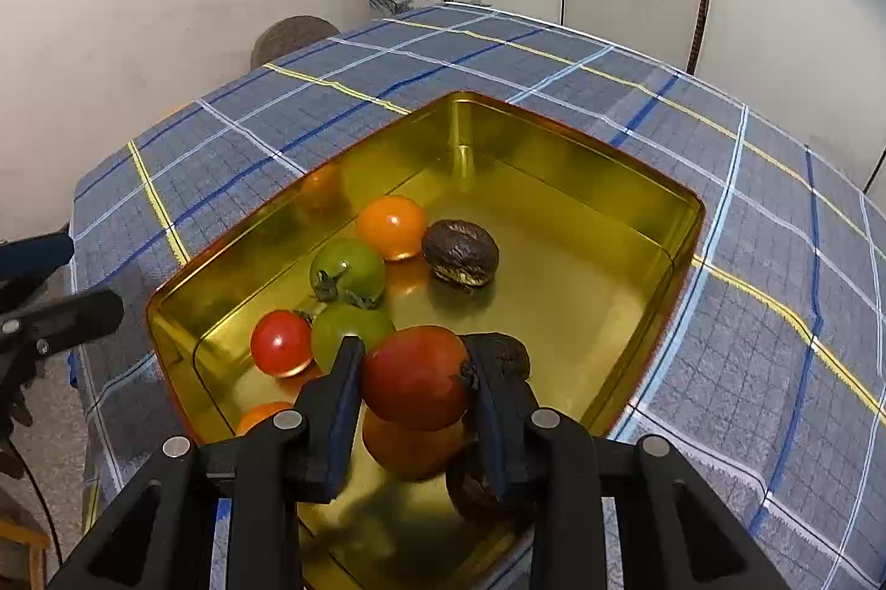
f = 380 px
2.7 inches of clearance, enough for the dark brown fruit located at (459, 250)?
yes
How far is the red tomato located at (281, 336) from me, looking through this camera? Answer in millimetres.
154 millimetres
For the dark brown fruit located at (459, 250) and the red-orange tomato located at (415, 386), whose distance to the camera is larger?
the dark brown fruit
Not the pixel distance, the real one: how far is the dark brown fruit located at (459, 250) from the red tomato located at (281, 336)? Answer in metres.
0.089 metres
